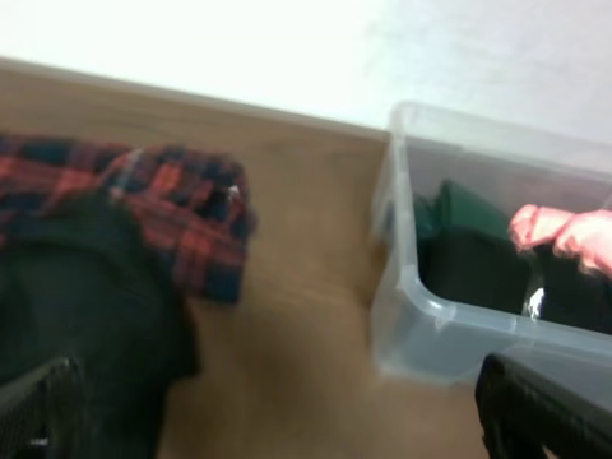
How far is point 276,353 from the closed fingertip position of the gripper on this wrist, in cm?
29.8

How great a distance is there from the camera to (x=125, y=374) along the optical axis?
298 millimetres

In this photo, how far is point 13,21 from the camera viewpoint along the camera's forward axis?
1.911ft

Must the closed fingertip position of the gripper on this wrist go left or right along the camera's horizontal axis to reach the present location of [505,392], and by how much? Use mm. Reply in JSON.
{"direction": "right", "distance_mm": 48}

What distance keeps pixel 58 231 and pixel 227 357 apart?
183mm

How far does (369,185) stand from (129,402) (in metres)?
0.400

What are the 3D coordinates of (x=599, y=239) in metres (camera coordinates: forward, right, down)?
(0.485, 0.326, 0.011)

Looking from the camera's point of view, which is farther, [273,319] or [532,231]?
[532,231]

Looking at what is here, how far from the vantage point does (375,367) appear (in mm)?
392

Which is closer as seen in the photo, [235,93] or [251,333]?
[251,333]

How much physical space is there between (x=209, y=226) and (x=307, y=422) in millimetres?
197

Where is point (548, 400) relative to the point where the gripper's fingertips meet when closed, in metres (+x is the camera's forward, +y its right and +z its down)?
(-0.020, 0.051, -0.004)

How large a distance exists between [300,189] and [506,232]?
0.817 feet

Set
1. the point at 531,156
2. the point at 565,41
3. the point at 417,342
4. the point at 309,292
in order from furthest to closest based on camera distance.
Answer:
the point at 565,41
the point at 531,156
the point at 309,292
the point at 417,342

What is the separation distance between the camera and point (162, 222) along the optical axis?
37.7cm

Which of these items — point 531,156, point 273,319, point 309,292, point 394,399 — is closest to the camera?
point 394,399

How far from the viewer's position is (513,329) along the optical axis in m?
0.293

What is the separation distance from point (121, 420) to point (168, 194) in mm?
211

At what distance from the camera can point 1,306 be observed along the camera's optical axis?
0.958 feet

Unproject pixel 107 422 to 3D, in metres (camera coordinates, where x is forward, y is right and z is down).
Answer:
(0.276, -0.138, 0.135)

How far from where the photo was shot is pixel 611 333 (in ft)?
1.160

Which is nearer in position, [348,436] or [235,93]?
[348,436]

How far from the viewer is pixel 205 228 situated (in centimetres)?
39.2

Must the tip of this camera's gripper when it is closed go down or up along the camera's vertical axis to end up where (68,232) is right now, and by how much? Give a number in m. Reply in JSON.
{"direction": "up", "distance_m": 0.031}

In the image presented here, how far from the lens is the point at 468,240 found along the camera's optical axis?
373 millimetres

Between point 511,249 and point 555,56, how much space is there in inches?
14.24

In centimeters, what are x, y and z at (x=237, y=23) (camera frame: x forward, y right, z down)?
(57.2, -9.6, -28.8)
